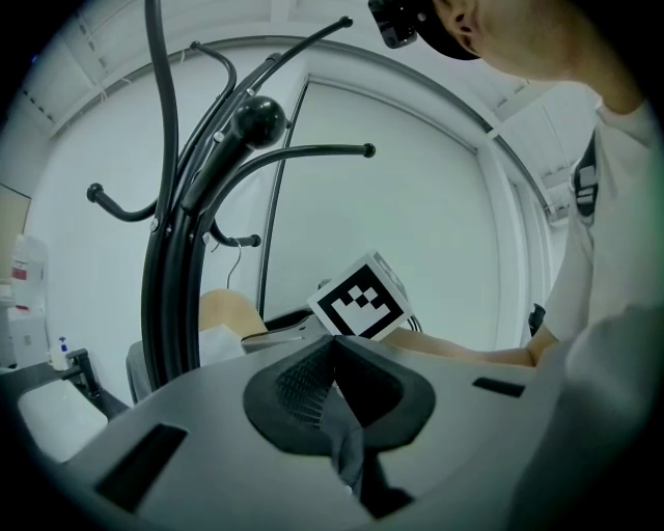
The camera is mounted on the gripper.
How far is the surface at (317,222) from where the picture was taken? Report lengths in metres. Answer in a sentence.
The surface at (317,222) sits 0.602 metres from the camera.
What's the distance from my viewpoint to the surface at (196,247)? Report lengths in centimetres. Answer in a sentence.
Looking through the camera, the surface at (196,247) is about 11.4 centimetres away.
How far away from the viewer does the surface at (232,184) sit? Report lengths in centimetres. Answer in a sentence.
The camera is separated from the surface at (232,184) by 13.7 centimetres.
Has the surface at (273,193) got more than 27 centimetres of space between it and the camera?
Yes
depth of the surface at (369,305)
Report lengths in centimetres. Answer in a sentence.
The z-distance from the camera to the surface at (369,305) is 12.1 centimetres.
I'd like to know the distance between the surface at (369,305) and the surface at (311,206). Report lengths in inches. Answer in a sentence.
The distance separating the surface at (369,305) and the surface at (311,206) is roughly 22.0 inches.
